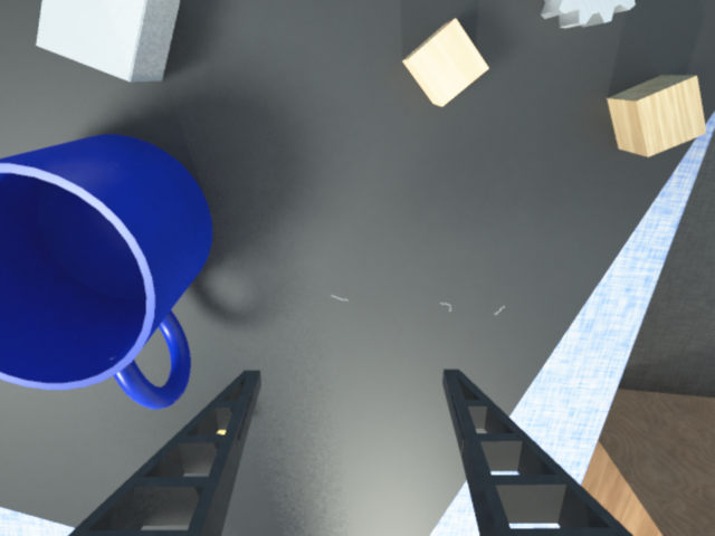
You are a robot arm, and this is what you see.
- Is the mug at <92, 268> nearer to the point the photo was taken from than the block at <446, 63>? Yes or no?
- no
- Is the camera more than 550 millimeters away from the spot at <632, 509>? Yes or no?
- yes
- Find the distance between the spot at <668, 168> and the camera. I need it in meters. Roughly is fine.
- Looks like 0.25 meters.
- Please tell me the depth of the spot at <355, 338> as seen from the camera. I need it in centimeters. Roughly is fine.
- I'd say 29 centimeters.
